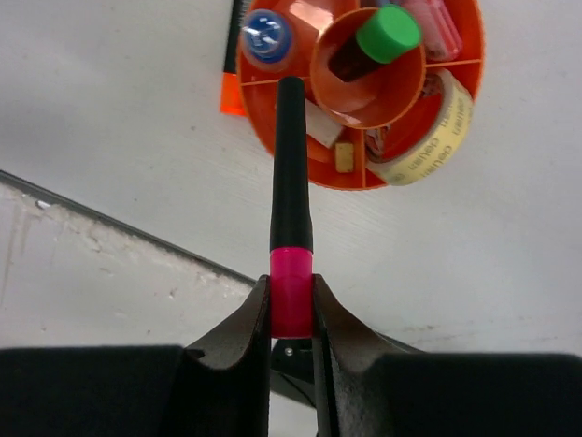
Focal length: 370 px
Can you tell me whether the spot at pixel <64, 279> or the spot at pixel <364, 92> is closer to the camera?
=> The spot at pixel <364, 92>.
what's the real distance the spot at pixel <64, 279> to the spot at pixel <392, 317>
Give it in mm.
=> Approx. 345 mm.
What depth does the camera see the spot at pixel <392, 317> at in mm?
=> Approx. 395 mm.
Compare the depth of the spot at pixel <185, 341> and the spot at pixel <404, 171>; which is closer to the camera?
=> The spot at pixel <404, 171>.
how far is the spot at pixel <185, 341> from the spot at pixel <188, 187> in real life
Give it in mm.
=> Approx. 173 mm.
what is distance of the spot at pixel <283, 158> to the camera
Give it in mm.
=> Approx. 145 mm.
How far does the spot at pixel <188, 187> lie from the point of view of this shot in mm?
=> Approx. 345 mm.
